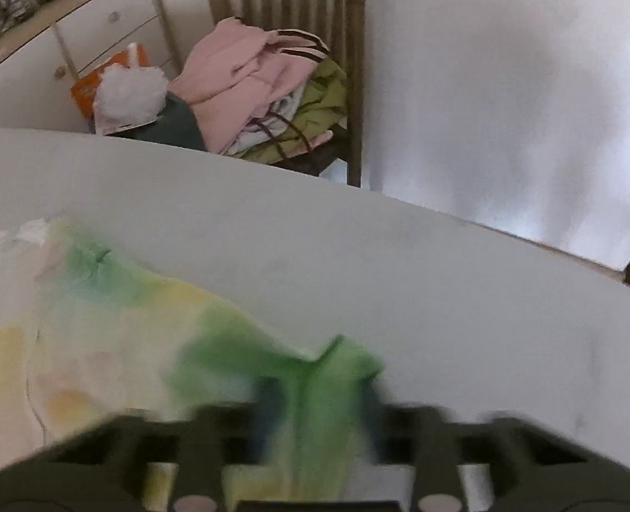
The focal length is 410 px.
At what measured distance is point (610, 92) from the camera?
616 millimetres

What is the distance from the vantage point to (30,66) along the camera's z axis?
1.934 ft

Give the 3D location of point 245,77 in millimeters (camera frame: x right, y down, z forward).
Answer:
(-118, -304, 652)

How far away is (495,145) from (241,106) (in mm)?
557

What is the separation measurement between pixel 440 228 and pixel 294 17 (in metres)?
0.716

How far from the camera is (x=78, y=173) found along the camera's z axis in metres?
0.284

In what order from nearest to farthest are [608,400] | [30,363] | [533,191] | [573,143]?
[608,400], [30,363], [573,143], [533,191]

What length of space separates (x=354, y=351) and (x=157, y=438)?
0.339 feet

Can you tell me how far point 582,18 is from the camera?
53.8 centimetres

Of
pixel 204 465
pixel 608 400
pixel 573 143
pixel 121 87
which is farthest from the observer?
pixel 573 143

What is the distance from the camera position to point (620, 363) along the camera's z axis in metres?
0.158

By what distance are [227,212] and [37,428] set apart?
0.163m

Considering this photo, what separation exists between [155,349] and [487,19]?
30.55 inches

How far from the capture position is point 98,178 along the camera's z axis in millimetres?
275

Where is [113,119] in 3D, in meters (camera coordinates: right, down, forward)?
(-0.311, -0.216, 0.565)

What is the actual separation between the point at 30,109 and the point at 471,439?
863 mm

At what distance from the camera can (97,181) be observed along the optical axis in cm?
27.3

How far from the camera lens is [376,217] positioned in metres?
0.224

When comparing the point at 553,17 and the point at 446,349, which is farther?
the point at 553,17

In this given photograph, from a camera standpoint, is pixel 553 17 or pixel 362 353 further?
pixel 553 17

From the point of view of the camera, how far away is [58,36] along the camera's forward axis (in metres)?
0.625

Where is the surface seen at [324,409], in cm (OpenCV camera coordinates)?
(0.3, 5.7, 14.7)

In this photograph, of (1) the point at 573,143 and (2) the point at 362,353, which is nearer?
(2) the point at 362,353
